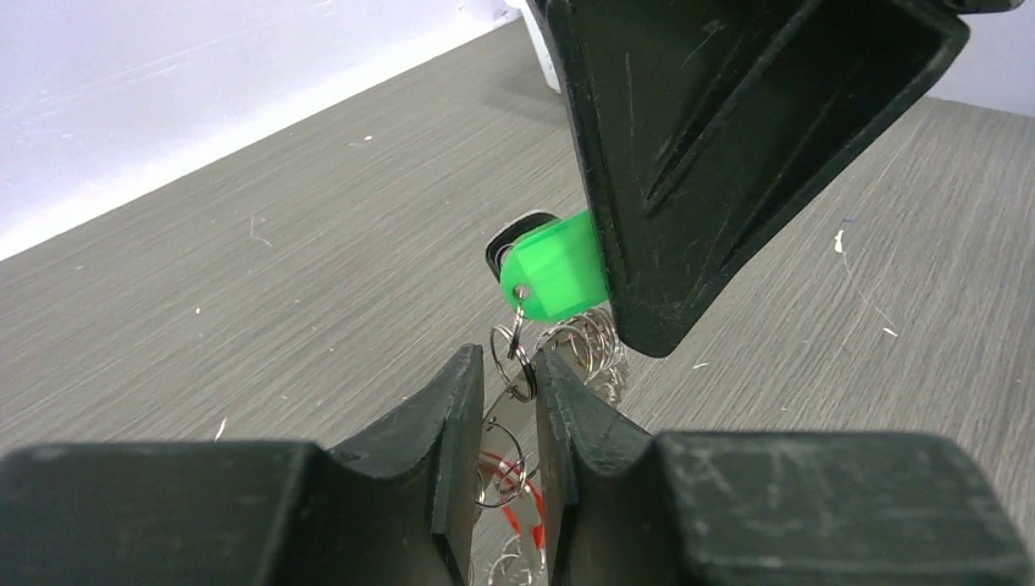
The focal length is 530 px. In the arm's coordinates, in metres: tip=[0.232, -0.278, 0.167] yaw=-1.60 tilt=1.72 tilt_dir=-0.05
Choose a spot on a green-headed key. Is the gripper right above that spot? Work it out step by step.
Green-headed key: pixel (554, 270)
Spot straight below the gripper: (508, 359)
Error right in the image ≈ 0.014 m
Error up in the image ≈ -0.006 m (measured in the arm's xy plane; from this camera angle, the point appears above the landing spot)
Image right, in the arm's axes = (cos(yaw), sin(yaw)) = (cos(-1.60), sin(-1.60)) = (-0.029, -1.000)
Image up, in the arm's axes = (-sin(yaw), cos(yaw)) = (1.000, -0.029)
Move = error right · image right + error up · image up = 0.014 · (-0.029, -1.000) + (-0.006) · (1.000, -0.029) = (-0.006, -0.014) m
New position = tip + move = (0.232, -0.278) + (-0.006, -0.014) = (0.226, -0.292) m
Length of the move = √((-0.006)² + (-0.014)²) = 0.015 m
Lined up (within 0.02 m)? 0.015 < 0.02, so yes
